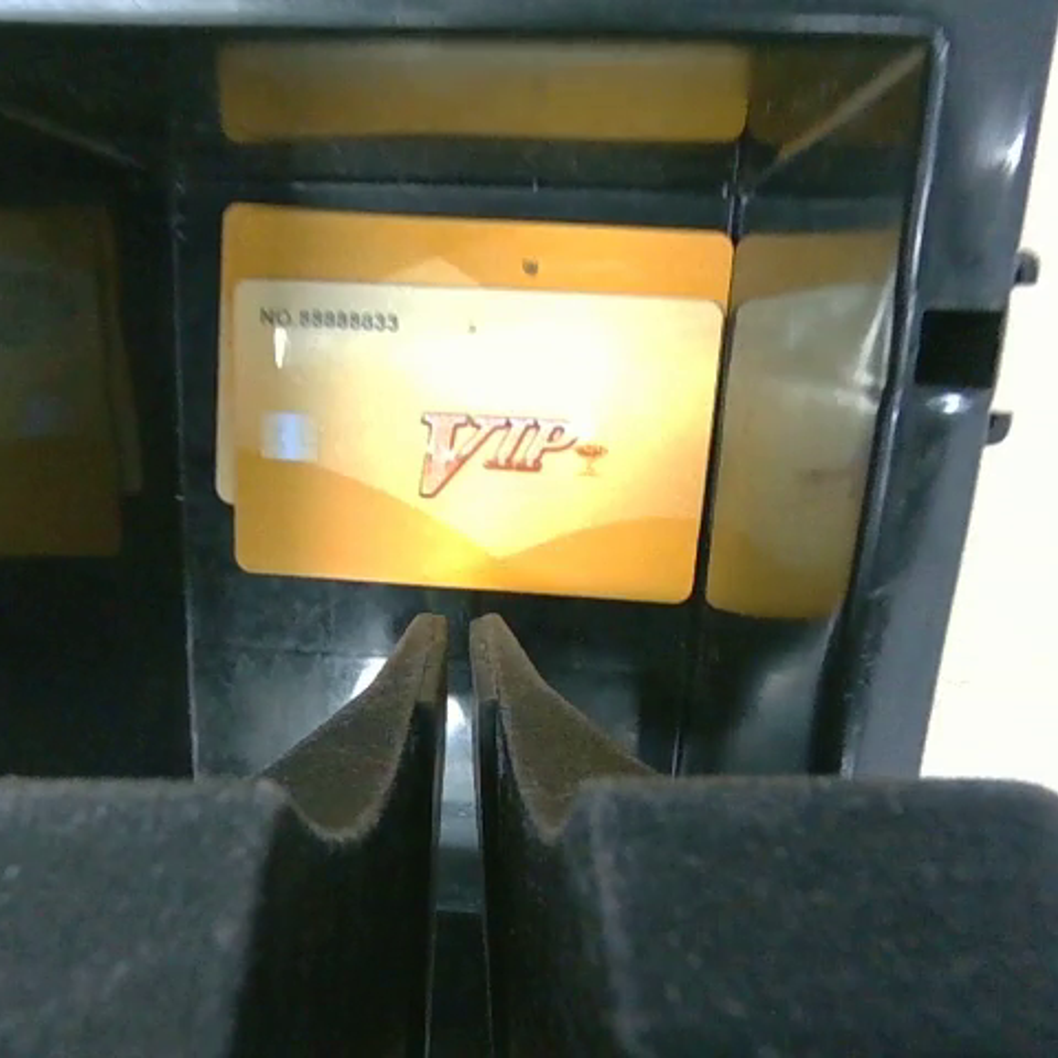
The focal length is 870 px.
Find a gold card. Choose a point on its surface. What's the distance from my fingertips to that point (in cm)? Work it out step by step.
Where the fingertips would meet: pixel (457, 633), depth ≈ 15.0 cm
Gold card: pixel (437, 435), depth ≈ 15.4 cm
Ahead = object depth − fingertip depth = 15.4 − 15.0 = 0.4 cm
Right of the fingertips ≈ -0.4 cm
Down from the fingertips ≈ -3.5 cm
Total distance = √(ahead² + right² + down²) = √(0.4² + (-0.4)² + (-3.5)²) = 3.5 cm
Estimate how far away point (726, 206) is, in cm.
14.2
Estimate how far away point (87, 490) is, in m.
0.14
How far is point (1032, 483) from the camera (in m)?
0.15
